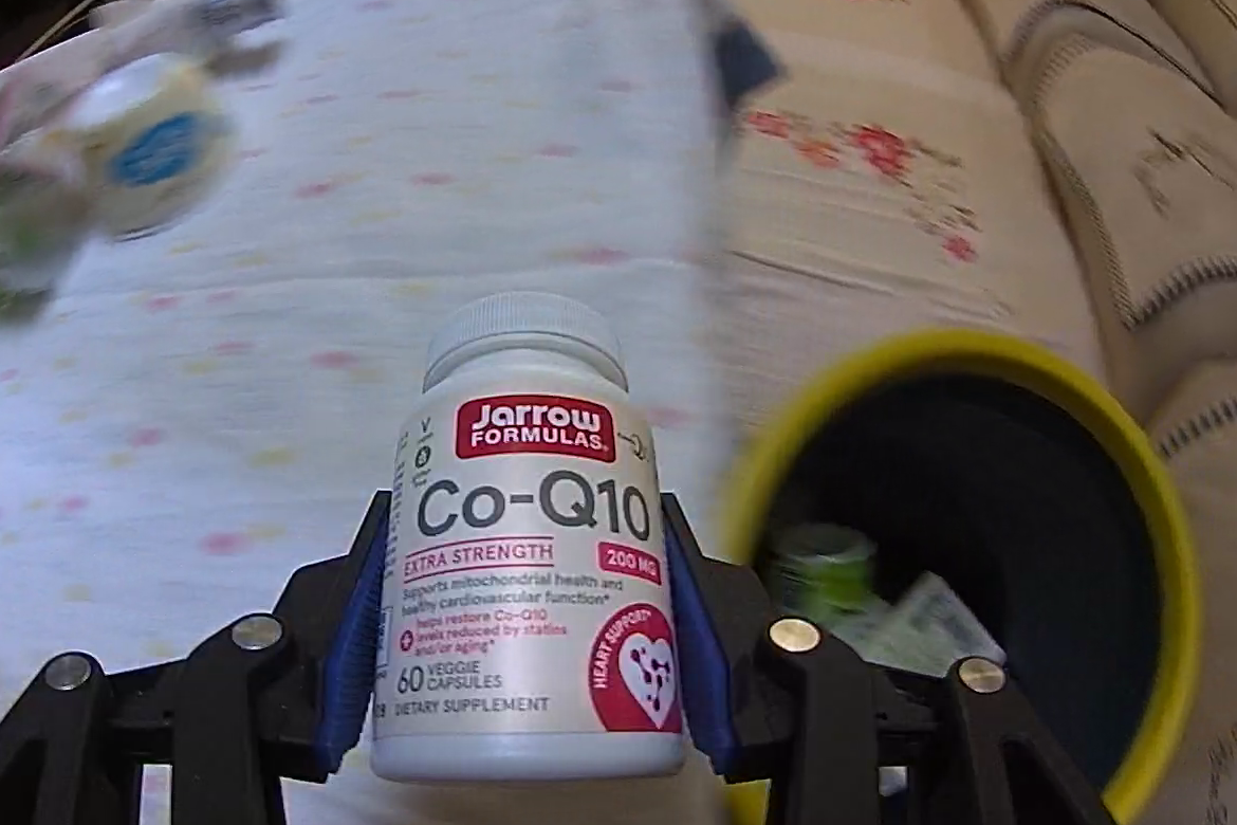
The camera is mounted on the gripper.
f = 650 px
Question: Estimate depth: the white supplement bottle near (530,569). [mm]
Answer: About 83 millimetres

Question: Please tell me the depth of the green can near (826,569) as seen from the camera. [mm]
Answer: About 294 millimetres

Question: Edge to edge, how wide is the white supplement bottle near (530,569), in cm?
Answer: About 4.1 centimetres

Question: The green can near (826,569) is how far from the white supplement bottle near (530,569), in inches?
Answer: About 10.8 inches

